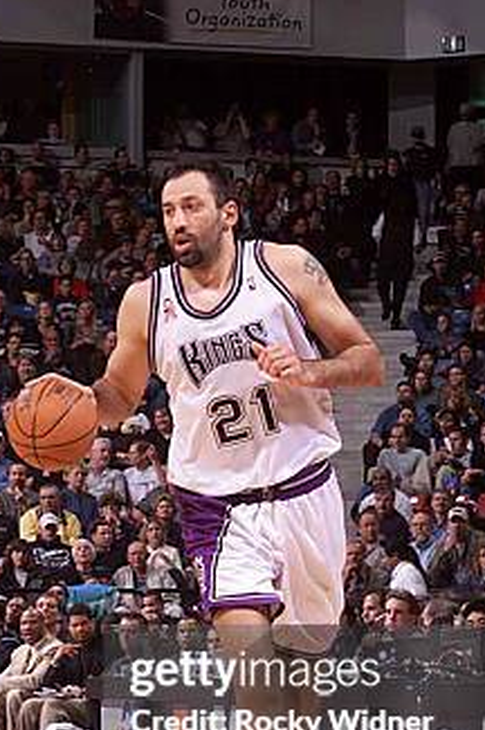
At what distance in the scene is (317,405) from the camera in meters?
7.92

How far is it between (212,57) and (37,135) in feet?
8.81

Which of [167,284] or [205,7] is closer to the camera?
[167,284]

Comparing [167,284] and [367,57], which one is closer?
[167,284]

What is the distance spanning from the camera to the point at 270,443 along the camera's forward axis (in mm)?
7822

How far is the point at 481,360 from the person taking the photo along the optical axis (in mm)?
23176

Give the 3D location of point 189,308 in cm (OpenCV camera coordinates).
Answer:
(-16, -18, 784)

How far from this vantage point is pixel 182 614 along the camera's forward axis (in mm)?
16242

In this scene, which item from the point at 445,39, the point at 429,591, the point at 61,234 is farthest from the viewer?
the point at 445,39

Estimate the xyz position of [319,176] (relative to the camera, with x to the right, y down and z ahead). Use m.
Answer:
(0.98, -2.39, 31.88)

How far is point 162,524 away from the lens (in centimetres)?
1823

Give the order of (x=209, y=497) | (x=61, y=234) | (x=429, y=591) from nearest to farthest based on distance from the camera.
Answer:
(x=209, y=497), (x=429, y=591), (x=61, y=234)

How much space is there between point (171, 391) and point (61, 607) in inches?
334

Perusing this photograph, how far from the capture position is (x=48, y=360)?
76.3 ft

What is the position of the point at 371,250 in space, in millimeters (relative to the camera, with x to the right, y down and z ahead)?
(1482, -1314, 28877)

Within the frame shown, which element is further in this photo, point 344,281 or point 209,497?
point 344,281

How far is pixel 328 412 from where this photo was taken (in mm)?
7946

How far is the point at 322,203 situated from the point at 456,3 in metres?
4.20

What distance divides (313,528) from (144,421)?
556 inches

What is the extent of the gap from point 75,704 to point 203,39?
1778 centimetres

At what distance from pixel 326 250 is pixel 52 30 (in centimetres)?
514

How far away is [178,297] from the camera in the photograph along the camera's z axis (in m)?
7.88

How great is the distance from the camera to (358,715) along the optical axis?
12.7 m
